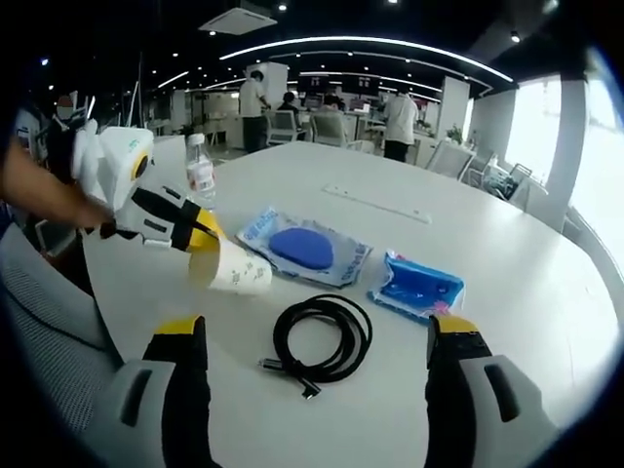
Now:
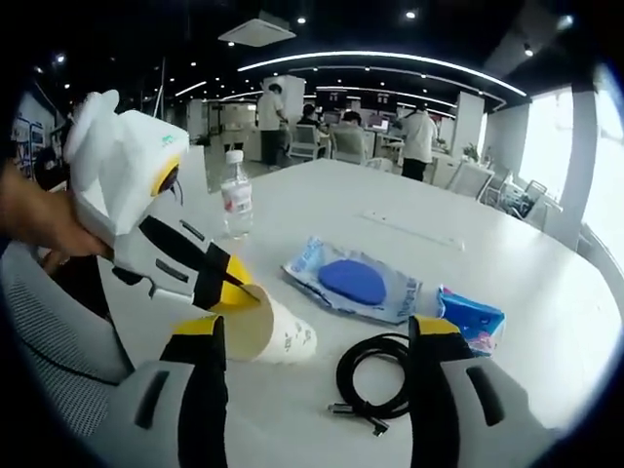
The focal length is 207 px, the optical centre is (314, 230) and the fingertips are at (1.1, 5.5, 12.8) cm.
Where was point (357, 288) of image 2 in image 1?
[304, 253]
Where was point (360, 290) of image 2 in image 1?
[307, 255]
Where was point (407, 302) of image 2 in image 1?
[352, 266]
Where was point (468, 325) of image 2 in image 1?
[422, 292]
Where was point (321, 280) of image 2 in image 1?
[271, 246]
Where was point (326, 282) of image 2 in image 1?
[275, 248]
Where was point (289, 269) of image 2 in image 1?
[241, 237]
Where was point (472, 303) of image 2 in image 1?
[427, 270]
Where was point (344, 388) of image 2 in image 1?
[279, 345]
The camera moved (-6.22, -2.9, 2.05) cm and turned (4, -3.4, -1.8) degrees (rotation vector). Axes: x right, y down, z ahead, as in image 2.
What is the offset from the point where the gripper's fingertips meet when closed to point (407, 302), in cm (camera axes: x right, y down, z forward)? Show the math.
Match in image 1: (352, 266)
Lens distortion: too large to triangulate
Depth by eye: about 26.4 cm
Right of the camera: about 13.2 cm
Down from the camera: about 10.4 cm
From the fingertips = (right, down, depth) - fingertips = (13.2, 10.4, 26.4) - (1.1, 5.5, 12.8) = (12.1, 4.9, 13.6) cm
Between the fingers? no
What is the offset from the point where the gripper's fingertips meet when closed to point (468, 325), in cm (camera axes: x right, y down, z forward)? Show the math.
Match in image 1: (422, 292)
Lens distortion: too large to triangulate
Depth by eye: about 21.7 cm
Right of the camera: about 22.4 cm
Down from the camera: about 13.9 cm
From the fingertips = (right, down, depth) - fingertips = (22.4, 13.9, 21.7) - (1.1, 5.5, 12.8) = (21.3, 8.4, 8.9) cm
Between the fingers? no
